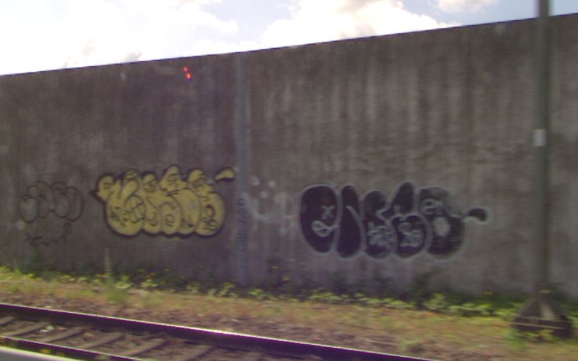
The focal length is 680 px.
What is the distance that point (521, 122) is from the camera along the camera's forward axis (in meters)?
10.2

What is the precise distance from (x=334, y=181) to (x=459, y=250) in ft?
7.43

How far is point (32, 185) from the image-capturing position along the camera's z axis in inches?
553

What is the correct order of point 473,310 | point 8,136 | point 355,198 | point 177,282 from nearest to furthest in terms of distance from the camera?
point 473,310
point 355,198
point 177,282
point 8,136

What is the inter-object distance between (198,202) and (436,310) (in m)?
4.80

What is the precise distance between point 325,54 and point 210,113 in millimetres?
2383

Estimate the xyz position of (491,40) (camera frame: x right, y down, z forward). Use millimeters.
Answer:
(2970, -1980, 10391)

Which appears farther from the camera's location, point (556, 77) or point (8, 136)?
point (8, 136)

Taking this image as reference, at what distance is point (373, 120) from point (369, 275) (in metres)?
2.41

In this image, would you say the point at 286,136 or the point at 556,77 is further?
the point at 286,136

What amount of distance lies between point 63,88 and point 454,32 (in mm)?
7753

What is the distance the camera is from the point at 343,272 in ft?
37.2

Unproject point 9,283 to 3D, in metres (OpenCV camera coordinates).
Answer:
(-5.10, 1.80, 12.09)

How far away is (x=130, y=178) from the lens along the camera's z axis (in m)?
13.1

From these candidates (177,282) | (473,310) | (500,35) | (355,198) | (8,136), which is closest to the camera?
(473,310)

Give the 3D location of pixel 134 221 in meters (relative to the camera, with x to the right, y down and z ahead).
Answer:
(-3.00, 0.76, 13.06)

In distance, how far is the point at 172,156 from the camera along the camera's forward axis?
12.8 m

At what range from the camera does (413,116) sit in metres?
10.9

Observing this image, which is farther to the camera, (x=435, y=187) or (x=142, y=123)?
(x=142, y=123)

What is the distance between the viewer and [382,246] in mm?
11070

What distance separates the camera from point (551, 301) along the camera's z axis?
27.6 feet

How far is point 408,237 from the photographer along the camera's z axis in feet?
35.7

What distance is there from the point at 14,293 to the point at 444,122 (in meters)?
7.34
